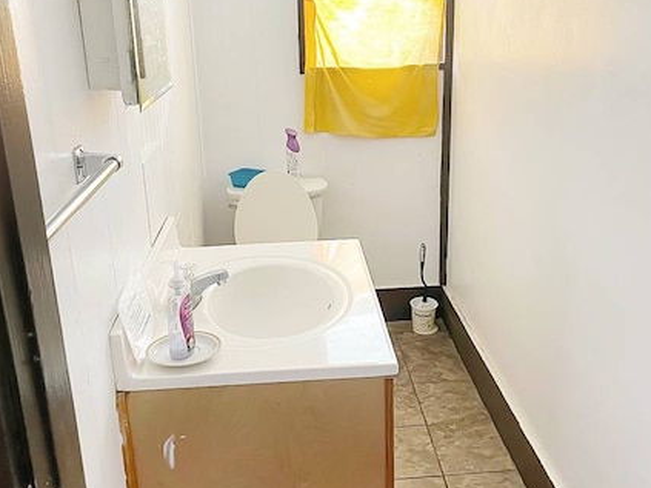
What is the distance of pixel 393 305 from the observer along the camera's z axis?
3266 mm

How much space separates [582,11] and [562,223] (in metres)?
0.51

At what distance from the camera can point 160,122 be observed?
1.97 meters

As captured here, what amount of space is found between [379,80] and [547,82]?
1.07m

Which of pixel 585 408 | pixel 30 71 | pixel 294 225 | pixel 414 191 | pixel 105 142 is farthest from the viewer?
pixel 414 191

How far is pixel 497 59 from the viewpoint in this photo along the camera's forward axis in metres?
2.32

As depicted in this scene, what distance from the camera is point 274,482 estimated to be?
1.43 m

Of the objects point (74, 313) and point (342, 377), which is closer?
point (74, 313)

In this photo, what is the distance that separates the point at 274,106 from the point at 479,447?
4.97 feet

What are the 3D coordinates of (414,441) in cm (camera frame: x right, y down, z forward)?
(29, 65, 241)

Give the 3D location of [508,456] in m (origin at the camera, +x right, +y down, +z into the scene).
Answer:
(0.58, 0.67, 2.32)

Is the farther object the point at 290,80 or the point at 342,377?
the point at 290,80

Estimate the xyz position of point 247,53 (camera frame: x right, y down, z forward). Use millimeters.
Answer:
(-311, -756, 2876)

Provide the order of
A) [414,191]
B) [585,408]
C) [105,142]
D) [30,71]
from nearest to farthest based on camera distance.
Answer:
[30,71], [105,142], [585,408], [414,191]

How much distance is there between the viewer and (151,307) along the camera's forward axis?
5.09ft

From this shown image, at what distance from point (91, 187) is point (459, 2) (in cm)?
204

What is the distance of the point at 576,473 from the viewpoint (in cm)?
182

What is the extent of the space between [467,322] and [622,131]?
148 cm

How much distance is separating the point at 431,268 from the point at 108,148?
209 cm

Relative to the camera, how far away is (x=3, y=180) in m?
0.59

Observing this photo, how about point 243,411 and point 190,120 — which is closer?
point 243,411

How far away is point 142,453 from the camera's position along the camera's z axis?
140 centimetres

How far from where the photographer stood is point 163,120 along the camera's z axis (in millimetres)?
2027
